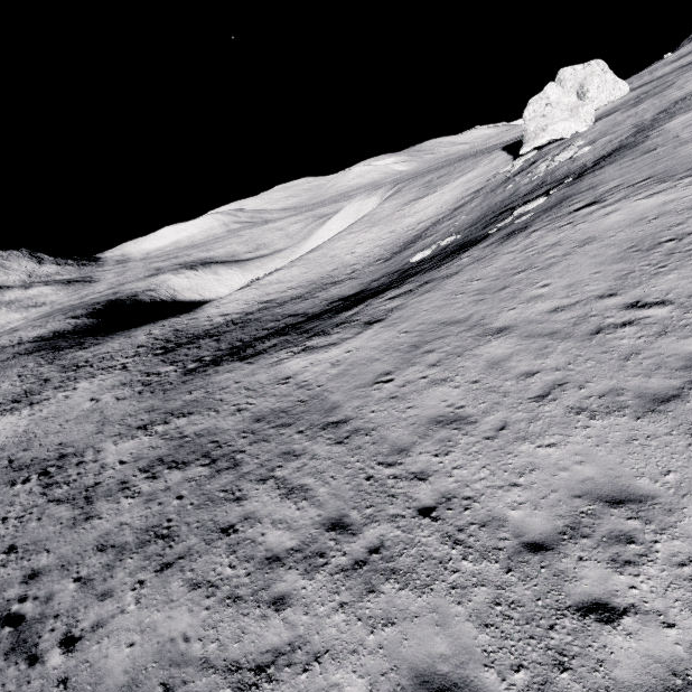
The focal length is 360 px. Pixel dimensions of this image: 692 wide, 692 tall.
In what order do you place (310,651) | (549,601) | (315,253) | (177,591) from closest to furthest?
(549,601) < (310,651) < (177,591) < (315,253)

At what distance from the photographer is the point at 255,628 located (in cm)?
730

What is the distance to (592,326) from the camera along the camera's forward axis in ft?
33.9

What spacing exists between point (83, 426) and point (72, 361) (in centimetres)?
2965

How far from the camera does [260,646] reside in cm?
695

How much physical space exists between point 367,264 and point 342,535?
37439 mm

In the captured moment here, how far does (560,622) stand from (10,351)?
294ft

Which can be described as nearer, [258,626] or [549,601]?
[549,601]

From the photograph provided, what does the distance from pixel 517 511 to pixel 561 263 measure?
35.3 feet

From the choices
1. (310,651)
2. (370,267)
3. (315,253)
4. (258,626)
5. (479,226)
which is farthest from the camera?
(315,253)

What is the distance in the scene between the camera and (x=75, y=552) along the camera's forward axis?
480 inches

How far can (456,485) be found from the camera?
26.7ft

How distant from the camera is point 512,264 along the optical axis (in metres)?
16.3

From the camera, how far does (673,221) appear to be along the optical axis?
41.3 ft

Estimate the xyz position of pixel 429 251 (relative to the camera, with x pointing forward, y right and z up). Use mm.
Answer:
(29681, 6917, 7845)

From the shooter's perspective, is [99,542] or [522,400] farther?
[99,542]

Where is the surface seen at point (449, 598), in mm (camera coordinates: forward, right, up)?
(6237, 1805, -4399)

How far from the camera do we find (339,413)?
12977 millimetres

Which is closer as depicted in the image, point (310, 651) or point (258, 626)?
point (310, 651)

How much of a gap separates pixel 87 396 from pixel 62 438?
905cm

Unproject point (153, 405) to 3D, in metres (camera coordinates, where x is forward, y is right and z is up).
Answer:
(23.49, -12.57, -3.92)

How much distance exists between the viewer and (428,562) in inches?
273

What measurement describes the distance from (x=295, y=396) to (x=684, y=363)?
41.9 feet
